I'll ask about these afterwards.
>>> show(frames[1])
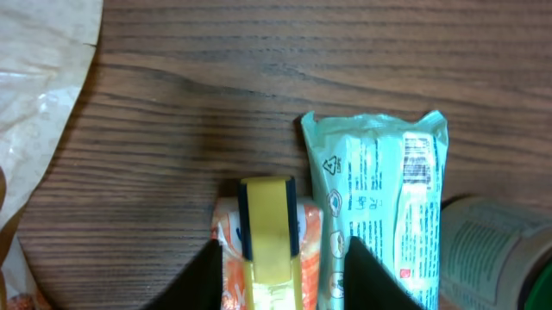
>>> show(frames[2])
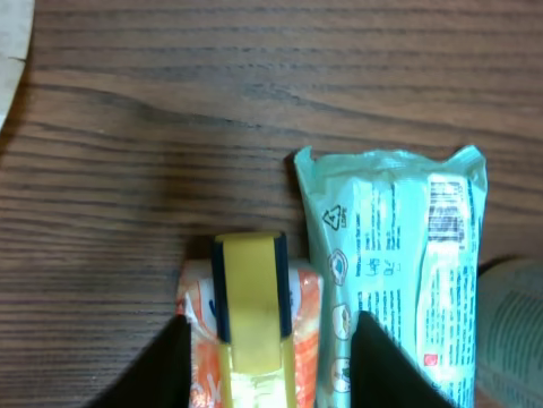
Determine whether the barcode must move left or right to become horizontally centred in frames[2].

left

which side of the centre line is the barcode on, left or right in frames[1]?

right

